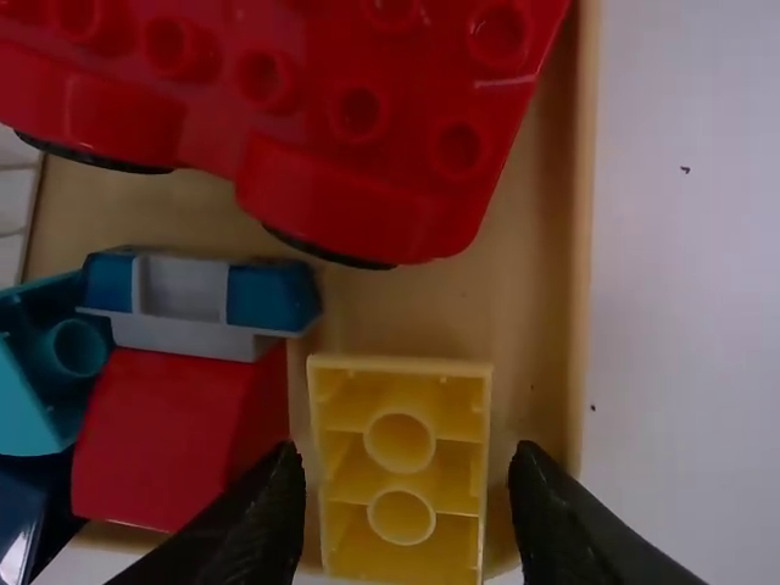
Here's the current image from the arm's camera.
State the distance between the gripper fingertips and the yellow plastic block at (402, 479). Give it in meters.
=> About 0.006 m.
